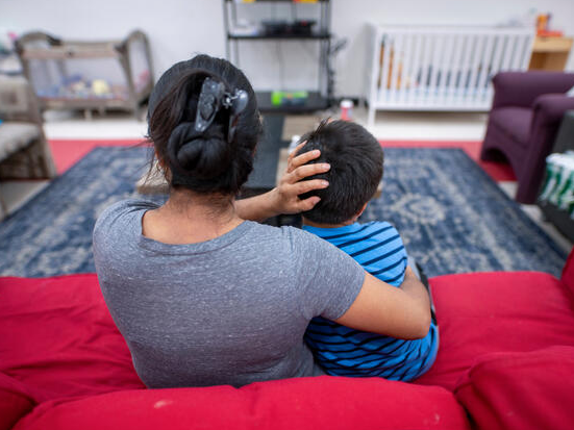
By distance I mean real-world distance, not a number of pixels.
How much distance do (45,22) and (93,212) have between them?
3.04 metres

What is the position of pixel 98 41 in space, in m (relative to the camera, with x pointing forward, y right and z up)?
(4.12, -2.03, 1.87)

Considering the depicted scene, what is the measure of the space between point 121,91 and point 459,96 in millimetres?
3439

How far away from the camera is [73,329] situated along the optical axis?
3.44ft

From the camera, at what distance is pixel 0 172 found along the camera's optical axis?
9.12 ft

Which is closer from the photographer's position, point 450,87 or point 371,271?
point 371,271

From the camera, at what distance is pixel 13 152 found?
2423 millimetres

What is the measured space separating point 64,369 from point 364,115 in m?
3.89

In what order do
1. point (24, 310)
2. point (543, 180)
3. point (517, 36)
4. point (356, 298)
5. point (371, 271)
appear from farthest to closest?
point (517, 36) → point (543, 180) → point (24, 310) → point (371, 271) → point (356, 298)

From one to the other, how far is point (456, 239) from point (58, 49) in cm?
382

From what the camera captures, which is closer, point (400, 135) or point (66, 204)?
point (66, 204)

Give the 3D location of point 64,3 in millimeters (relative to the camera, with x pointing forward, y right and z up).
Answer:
(4024, -2332, 2215)

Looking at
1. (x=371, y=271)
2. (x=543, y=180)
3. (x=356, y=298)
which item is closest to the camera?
(x=356, y=298)

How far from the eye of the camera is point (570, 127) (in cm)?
198

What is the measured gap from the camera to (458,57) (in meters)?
3.77

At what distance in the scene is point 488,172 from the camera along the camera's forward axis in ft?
9.21

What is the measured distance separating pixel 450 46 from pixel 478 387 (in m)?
4.38

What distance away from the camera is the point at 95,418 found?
0.47 meters

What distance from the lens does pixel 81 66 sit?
422 centimetres

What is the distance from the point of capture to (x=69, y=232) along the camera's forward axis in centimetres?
216

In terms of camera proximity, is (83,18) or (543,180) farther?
(83,18)

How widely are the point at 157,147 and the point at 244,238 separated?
7.9 inches

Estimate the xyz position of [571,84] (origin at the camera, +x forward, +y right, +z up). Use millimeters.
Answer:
(2734, 2091, 957)
